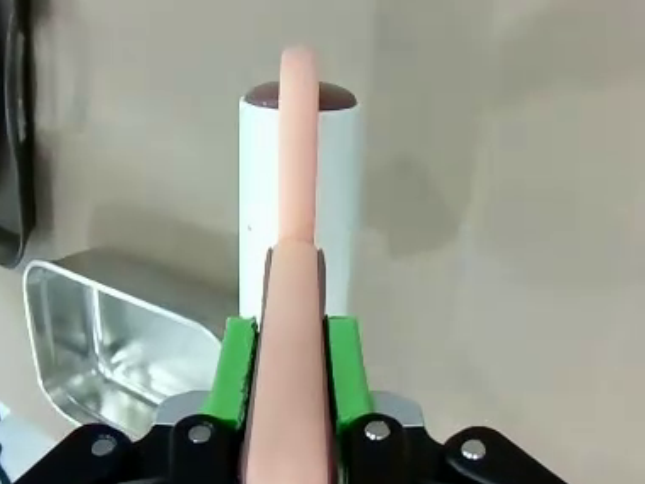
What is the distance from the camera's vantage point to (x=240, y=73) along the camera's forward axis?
320mm

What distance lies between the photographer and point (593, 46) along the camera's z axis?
0.762 feet

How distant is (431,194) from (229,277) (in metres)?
0.140

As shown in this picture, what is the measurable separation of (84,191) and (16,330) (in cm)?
20.1

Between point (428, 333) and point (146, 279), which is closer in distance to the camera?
point (428, 333)

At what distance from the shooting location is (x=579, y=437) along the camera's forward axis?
289 mm

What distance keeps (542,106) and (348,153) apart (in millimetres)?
108

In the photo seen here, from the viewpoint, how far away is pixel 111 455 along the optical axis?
10.0 cm

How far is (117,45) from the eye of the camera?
35.7 cm

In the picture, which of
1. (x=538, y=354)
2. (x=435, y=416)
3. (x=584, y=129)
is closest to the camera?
(x=584, y=129)

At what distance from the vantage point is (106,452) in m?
0.100

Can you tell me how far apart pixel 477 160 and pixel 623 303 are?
95mm

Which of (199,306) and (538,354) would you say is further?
(199,306)

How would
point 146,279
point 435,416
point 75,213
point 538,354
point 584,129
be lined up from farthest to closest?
point 75,213 > point 146,279 > point 435,416 > point 538,354 > point 584,129

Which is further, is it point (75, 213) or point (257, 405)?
point (75, 213)

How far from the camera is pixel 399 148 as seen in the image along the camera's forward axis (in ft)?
0.951

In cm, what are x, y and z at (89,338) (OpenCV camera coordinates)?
(-17.7, 7.6, 44.4)

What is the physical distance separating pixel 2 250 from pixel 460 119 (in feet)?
1.240

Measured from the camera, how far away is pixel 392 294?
1.037 feet

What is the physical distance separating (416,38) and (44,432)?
0.518 metres

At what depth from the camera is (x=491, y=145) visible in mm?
268

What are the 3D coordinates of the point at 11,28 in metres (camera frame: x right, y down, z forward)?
(-0.219, -0.146, 0.375)

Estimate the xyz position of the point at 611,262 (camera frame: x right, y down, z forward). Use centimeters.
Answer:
(13.0, 1.1, 25.6)
